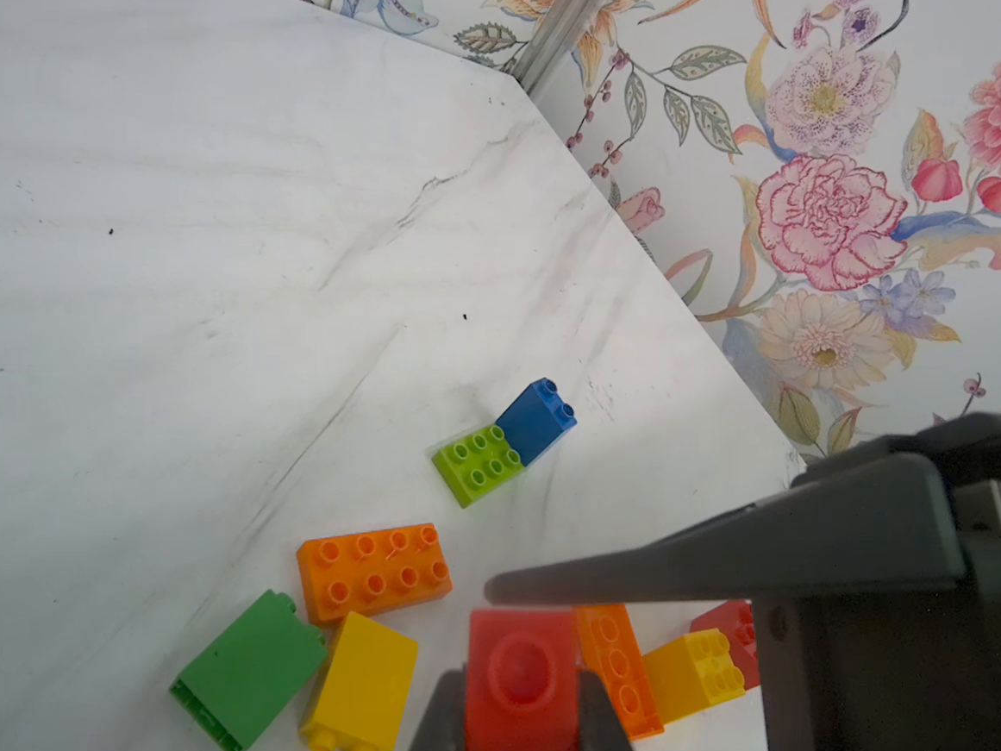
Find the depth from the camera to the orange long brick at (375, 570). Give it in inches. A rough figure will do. 10 inches
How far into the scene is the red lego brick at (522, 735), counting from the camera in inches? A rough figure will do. 3 inches
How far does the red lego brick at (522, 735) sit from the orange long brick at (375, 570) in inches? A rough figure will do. 7 inches
